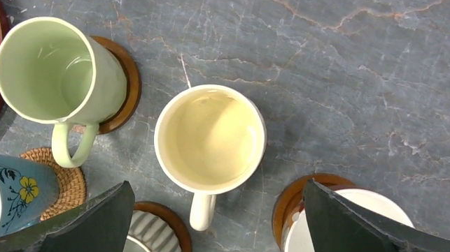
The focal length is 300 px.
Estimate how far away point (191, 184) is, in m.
0.26
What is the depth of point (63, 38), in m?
0.28
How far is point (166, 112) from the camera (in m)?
0.25
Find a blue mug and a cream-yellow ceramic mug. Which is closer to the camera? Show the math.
Blue mug: pixel (10, 199), depth ≈ 25.0 cm
Cream-yellow ceramic mug: pixel (209, 136), depth ≈ 32.8 cm
Compare the depths: 25.0 < 32.8
Answer: blue mug
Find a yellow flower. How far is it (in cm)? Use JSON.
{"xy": [29, 189], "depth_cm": 27.3}
